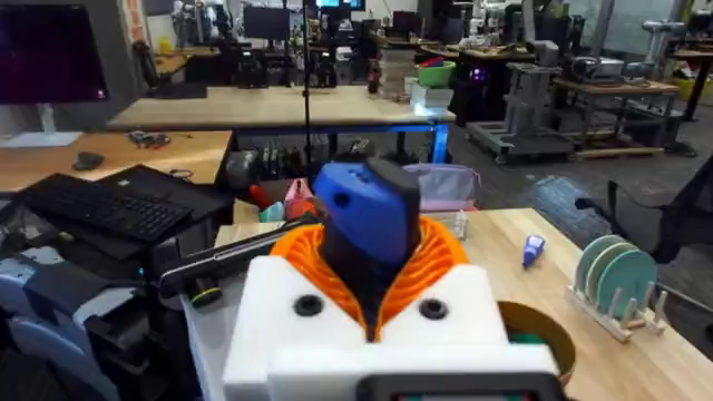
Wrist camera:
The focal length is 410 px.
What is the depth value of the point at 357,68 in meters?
Relative to the camera, the point at 357,68 sits at a depth of 4.87 m.
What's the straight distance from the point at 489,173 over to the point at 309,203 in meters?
The point at 489,173 and the point at 309,203 sit about 2.79 m from each other.
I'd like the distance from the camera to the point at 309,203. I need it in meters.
The camera is separated from the point at 309,203 by 1.02 m.
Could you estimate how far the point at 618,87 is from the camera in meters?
From where the picture was taken, the point at 618,87 is about 3.58 m away.
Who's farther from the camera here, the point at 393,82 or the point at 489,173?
Checking the point at 393,82 against the point at 489,173, the farther from the camera turns out to be the point at 489,173.
